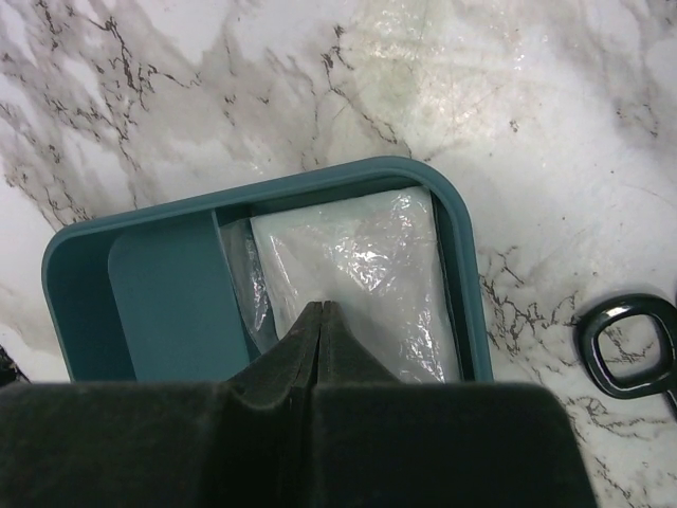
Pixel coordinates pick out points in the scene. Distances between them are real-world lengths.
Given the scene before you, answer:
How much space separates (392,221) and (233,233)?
6.1cm

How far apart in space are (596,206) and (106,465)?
143mm

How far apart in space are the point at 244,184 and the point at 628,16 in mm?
133

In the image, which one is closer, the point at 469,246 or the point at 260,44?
the point at 469,246

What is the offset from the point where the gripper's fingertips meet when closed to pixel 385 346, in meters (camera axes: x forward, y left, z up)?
(0.000, -0.022, -0.013)

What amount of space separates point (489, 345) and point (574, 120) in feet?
0.257

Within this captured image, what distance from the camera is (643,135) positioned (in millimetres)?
123

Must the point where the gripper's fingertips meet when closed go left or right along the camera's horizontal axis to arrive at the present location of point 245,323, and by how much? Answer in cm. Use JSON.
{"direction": "left", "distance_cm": 3.2}

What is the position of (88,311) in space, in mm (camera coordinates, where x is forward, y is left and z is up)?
(170, 105, -23)

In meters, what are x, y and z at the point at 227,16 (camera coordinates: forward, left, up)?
(0.147, 0.041, 0.086)

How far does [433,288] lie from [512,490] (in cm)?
11.2

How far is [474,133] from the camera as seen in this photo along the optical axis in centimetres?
13.5

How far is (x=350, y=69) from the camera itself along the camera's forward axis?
5.53 inches

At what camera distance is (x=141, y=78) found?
160 mm

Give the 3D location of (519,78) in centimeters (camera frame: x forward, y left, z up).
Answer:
(12.8, -5.6, 5.5)

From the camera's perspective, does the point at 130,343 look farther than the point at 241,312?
Yes

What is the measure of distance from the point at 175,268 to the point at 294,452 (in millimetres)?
132

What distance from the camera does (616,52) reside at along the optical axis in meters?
0.121

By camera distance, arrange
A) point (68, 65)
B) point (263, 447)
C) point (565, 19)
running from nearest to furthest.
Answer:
point (263, 447), point (565, 19), point (68, 65)

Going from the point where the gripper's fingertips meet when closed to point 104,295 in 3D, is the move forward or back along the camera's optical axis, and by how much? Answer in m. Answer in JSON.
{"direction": "forward", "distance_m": 0.029}

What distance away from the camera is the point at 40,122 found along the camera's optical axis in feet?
0.578

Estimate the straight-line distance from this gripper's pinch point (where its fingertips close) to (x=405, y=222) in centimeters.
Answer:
4.2

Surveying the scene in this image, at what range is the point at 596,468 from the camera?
0.145 metres

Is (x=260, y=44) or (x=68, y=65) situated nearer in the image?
(x=260, y=44)

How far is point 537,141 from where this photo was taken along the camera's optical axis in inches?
5.13

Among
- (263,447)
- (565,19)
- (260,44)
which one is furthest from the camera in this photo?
(260,44)

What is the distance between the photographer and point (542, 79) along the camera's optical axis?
0.127 metres
